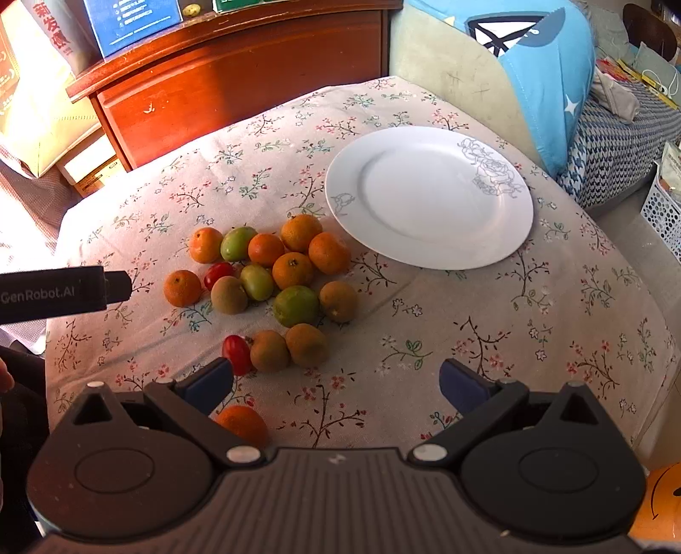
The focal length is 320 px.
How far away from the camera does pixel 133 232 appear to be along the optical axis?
11.79 inches

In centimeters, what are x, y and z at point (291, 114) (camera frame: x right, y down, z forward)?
(-6.2, -24.1, 39.5)

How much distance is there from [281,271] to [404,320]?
0.10 meters

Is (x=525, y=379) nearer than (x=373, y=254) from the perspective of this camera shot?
Yes

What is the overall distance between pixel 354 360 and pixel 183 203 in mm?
253

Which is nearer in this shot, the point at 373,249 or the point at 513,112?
the point at 373,249

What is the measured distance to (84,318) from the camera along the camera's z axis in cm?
23.7

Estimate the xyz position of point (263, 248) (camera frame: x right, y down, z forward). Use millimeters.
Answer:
(-57, -30, 244)

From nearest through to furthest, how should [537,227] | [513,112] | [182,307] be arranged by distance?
[182,307] → [537,227] → [513,112]

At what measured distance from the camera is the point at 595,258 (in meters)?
0.24

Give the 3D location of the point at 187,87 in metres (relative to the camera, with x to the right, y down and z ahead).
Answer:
(-0.201, -0.270, 0.333)

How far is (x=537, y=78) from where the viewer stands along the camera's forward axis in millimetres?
235

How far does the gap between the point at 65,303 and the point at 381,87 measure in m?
0.49

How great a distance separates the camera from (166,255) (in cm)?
27.7

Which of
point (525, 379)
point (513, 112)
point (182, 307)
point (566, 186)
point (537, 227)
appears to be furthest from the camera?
point (566, 186)

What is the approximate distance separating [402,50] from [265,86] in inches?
9.00

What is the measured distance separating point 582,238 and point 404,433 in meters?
0.26

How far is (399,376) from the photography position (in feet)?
0.67

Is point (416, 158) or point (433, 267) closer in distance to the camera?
point (433, 267)

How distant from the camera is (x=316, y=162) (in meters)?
0.34

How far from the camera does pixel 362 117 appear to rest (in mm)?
376

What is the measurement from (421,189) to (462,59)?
0.22 meters

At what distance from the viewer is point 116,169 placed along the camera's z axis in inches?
18.55
